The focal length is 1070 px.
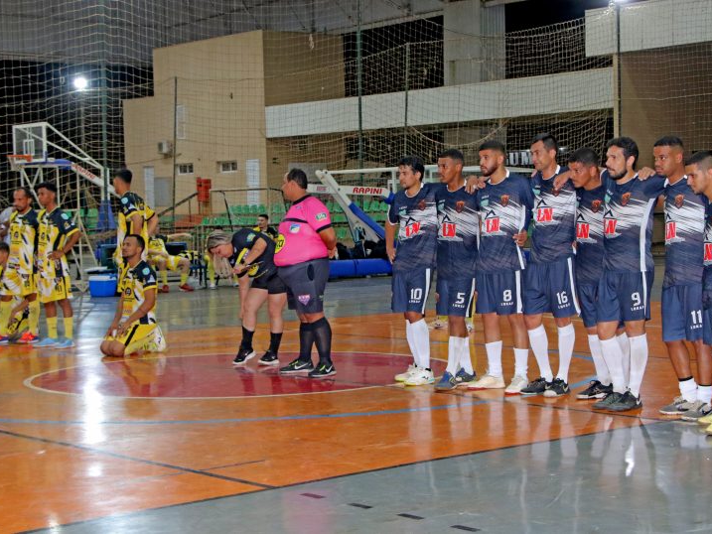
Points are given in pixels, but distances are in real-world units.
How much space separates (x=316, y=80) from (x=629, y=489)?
38586mm

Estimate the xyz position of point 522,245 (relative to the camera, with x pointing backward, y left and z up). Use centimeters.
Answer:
(-929, -145, 19)

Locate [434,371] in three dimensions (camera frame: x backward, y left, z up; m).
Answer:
(-10.89, -0.80, -1.07)

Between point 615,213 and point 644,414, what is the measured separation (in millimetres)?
1594

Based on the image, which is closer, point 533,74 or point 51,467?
point 51,467

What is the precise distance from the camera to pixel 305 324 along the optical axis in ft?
35.7

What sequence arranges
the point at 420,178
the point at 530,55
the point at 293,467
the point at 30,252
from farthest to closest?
the point at 530,55 → the point at 30,252 → the point at 420,178 → the point at 293,467

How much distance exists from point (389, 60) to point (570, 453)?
118ft

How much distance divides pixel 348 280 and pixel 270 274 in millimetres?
14937

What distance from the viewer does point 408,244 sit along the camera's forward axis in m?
10.0

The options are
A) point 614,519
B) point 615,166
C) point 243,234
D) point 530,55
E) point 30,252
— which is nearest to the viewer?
point 614,519

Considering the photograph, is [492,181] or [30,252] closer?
[492,181]

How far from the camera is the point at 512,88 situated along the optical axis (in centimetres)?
3434

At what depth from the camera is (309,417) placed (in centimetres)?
828

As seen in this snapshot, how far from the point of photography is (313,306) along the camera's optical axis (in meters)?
10.6

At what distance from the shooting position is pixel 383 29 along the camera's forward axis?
42.6 meters

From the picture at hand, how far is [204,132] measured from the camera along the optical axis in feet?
144

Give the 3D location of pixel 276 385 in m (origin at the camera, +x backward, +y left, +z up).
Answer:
(-10.05, 0.75, -1.11)

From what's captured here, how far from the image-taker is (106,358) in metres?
12.4

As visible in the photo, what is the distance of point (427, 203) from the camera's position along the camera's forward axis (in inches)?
392

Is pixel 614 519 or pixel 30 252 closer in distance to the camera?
pixel 614 519

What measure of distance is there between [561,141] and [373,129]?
22.3ft

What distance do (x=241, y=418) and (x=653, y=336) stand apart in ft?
22.2
